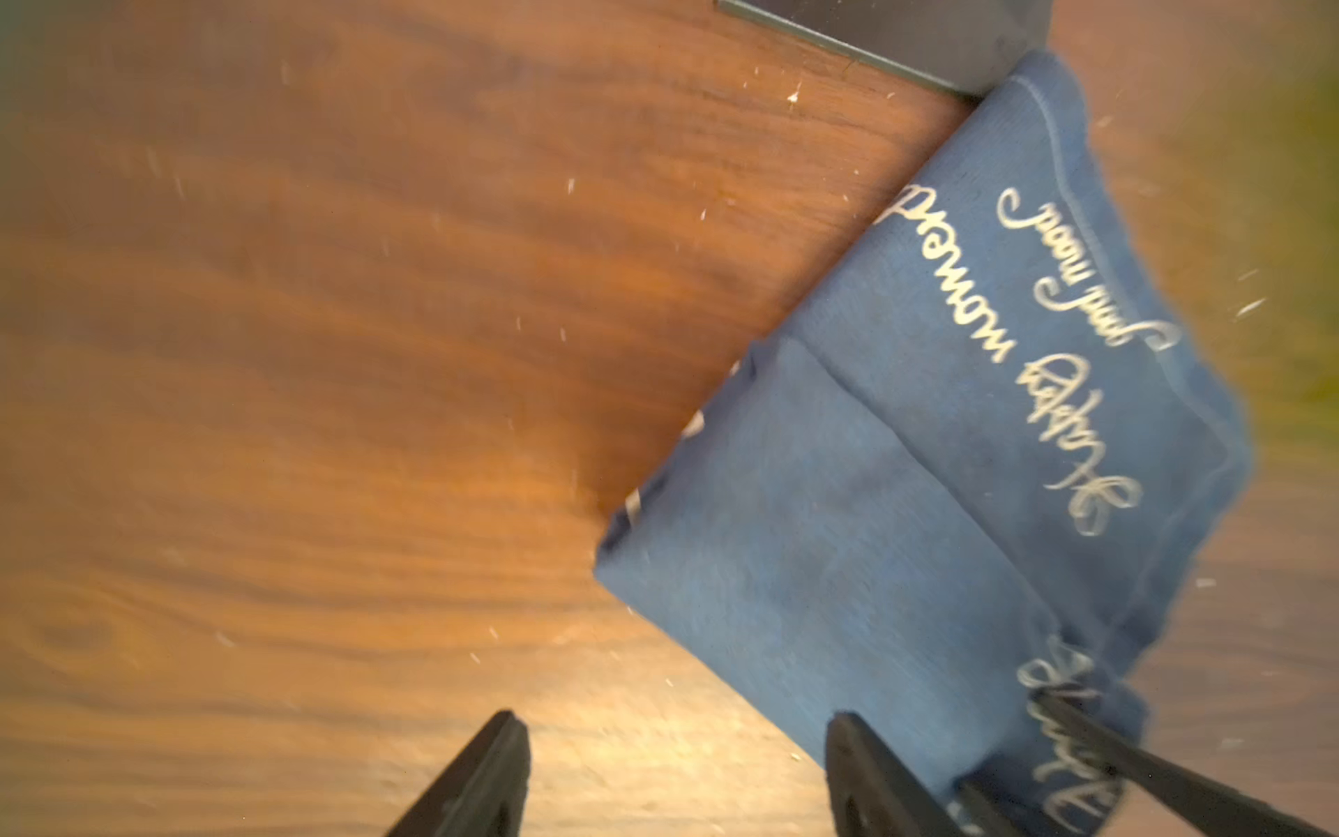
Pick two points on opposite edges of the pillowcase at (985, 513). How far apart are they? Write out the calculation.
Physical span ≈ 24.2 cm
Endpoints: (796, 743), (1162, 298)
Span in the image = √((1162 − 796)² + (743 − 298)²) = 576 px
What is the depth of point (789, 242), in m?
0.183
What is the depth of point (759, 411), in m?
0.162
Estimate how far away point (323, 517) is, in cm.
15.1
